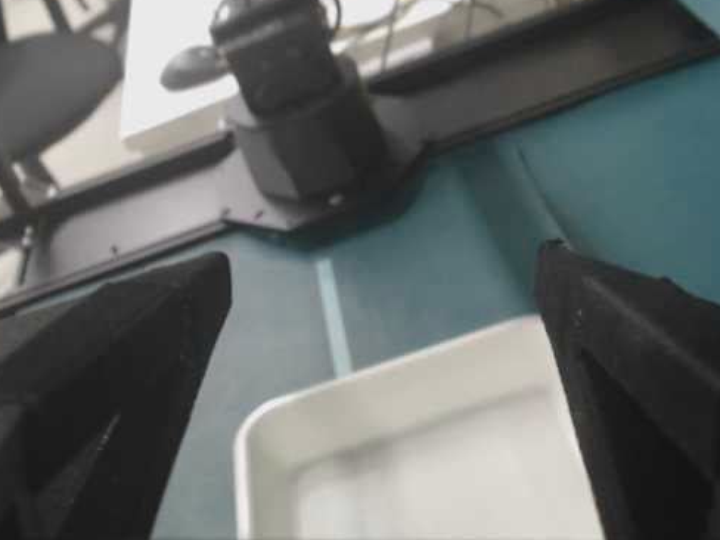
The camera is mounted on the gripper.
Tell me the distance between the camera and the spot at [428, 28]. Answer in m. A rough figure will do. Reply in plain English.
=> About 1.13m.
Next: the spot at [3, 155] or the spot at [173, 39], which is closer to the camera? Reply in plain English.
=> the spot at [3, 155]
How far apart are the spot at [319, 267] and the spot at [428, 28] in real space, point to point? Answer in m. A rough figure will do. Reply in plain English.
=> I get 0.49m.
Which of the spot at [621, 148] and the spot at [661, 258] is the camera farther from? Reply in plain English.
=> The spot at [621, 148] is the farther one.
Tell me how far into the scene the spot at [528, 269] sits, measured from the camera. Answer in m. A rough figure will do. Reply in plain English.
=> Maybe 0.68m.
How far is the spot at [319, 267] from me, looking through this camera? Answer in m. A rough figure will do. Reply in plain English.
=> 0.76m or so.
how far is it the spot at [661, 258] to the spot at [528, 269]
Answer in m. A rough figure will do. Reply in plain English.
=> 0.09m or so.
